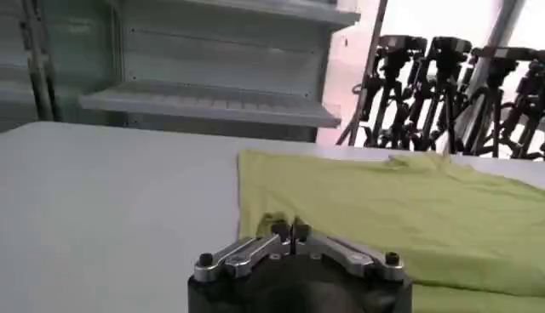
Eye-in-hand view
- How much further from the camera does the surface at x=175, y=77 appear to be than the surface at x=482, y=229 in cm? Digits only.
= 91.7
- Which one's further back, the surface at x=244, y=73 or the surface at x=289, y=216?
= surface at x=244, y=73
- what depth is the surface at x=171, y=281 at
Report lengths in cm. Digits only.
= 21.5
- Report the depth value at the surface at x=515, y=19. Report lengths in cm. Digits only.
= 158.9
- How far away does the surface at x=53, y=74 sit from the point where this was shot in cm? Digits only.
= 80.2
